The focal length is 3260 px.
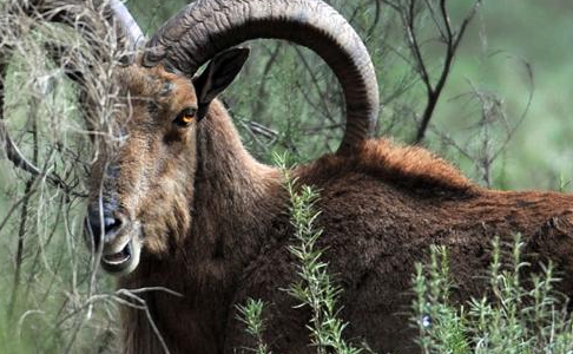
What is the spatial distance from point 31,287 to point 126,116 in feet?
3.95

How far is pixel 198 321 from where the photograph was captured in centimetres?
1808

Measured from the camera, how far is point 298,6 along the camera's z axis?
726 inches

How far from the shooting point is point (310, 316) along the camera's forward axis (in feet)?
56.9

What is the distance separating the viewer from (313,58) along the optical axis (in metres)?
25.8

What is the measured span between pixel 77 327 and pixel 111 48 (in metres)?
1.53

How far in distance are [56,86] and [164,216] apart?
89.2 inches

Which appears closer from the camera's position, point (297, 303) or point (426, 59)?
point (297, 303)

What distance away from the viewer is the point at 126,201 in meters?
16.7

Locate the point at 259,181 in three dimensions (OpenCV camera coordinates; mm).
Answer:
(-152, 24, 18703)

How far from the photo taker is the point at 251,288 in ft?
58.7

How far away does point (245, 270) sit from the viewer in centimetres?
1806

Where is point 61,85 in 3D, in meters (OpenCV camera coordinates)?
(-1.01, -0.41, 14.66)

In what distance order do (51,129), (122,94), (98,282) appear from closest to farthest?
(51,129) < (122,94) < (98,282)

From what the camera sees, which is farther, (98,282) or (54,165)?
(98,282)

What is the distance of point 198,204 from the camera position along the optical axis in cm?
1814

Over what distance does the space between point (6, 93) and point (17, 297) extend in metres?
1.04

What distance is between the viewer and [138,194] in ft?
55.6

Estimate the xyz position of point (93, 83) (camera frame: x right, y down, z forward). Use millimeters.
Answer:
(-974, -474, 16475)

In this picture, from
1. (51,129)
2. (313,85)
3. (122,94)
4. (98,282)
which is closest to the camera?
(51,129)

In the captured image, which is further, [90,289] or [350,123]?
[350,123]

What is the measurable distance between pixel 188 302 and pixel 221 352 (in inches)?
13.5

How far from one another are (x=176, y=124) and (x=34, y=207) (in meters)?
1.20
